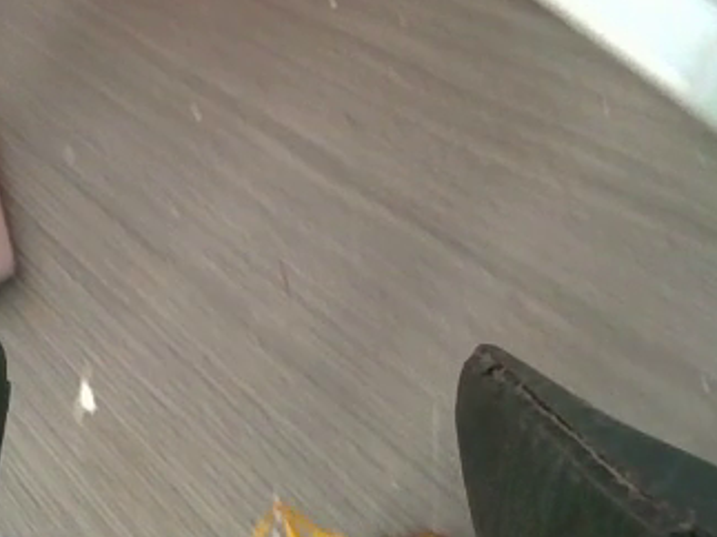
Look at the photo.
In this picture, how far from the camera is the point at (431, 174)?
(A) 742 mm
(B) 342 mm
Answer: (B) 342 mm
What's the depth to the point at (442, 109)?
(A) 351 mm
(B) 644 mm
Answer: (A) 351 mm
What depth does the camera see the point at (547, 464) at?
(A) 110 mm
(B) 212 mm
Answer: (A) 110 mm
